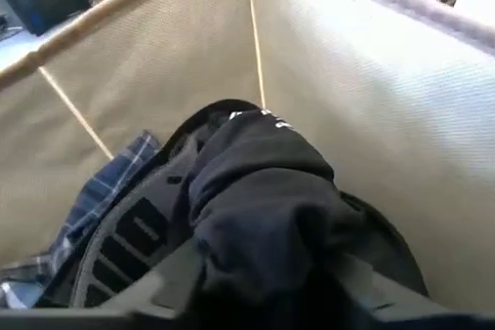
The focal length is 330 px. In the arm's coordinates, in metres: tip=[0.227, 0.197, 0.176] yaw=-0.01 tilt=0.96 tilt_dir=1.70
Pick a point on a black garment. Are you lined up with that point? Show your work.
Black garment: at (261, 219)
Spot straight below the gripper: (257, 245)
Gap right in the image ~ 0.005 m
Gap up in the image ~ -0.009 m, after correcting for the viewing angle (in raw pixels, the point is above the landing spot)
Image right, in the arm's axes = (cos(yaw), sin(yaw)) = (cos(-0.01), sin(-0.01)) = (1.000, -0.010)
Image up, in the arm's axes = (-sin(yaw), cos(yaw)) = (0.010, 1.000)
Move = gap right * image right + gap up * image up = 0.005 * (1.000, -0.010) + (-0.009) * (0.010, 1.000) = (0.005, -0.009) m
New position = tip + move = (0.227, 0.197) + (0.005, -0.009) = (0.232, 0.188) m
Distance to move = sqrt(0.005**2 + (-0.009)**2) = 0.010 m
Lined up (within 0.02 m)? 0.010 < 0.02, so yes
